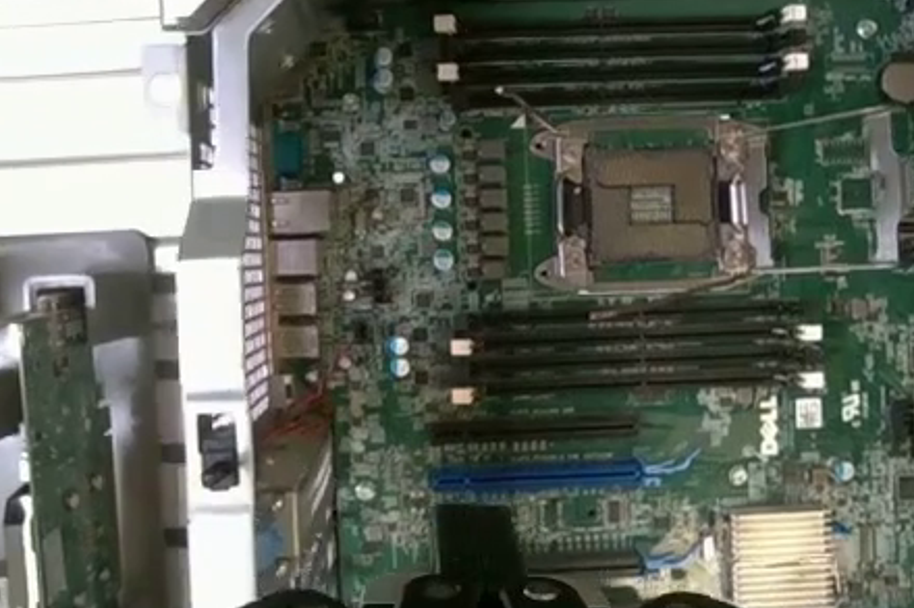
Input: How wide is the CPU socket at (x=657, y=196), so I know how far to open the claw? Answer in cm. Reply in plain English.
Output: The CPU socket at (x=657, y=196) is approximately 8.8 centimeters in width.
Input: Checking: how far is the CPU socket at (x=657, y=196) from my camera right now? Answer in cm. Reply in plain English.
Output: By my estimate, the CPU socket at (x=657, y=196) is 35.6 centimeters from the camera.
